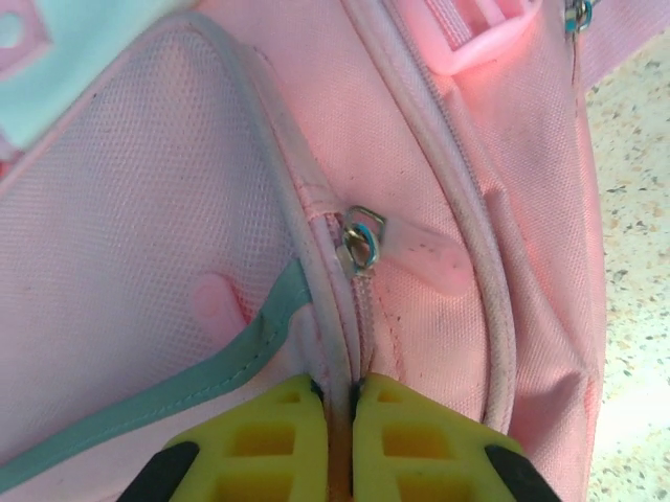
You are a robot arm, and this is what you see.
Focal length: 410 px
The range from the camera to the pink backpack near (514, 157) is 11.6 centimeters.
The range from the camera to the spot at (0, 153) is 14.5 centimeters.
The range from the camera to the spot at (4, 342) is 14.1 centimeters.
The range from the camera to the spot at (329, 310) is 8.0 centimeters.
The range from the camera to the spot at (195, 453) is 6.0 centimeters.
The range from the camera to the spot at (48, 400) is 13.9 centimeters.
